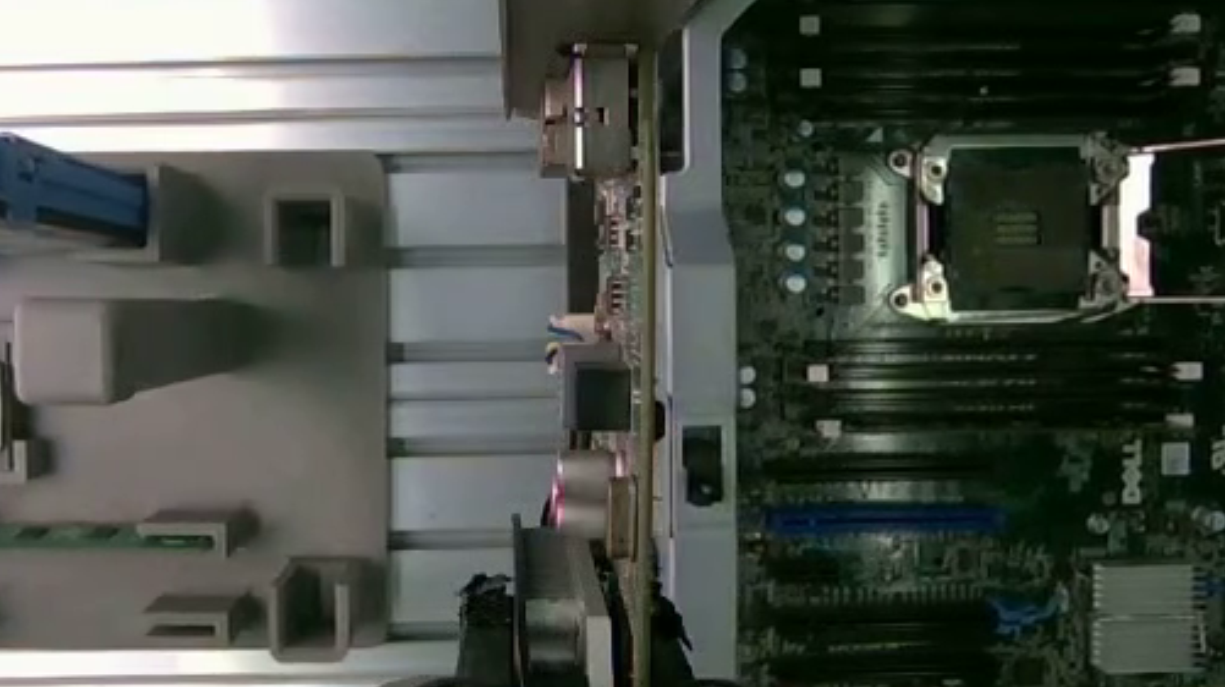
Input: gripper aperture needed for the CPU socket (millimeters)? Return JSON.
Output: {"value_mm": 81}
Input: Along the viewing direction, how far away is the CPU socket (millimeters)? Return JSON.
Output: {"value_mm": 384}
